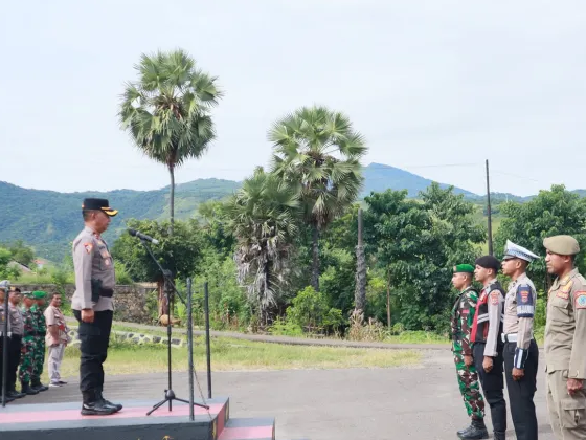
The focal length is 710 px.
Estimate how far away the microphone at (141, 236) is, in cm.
590.6
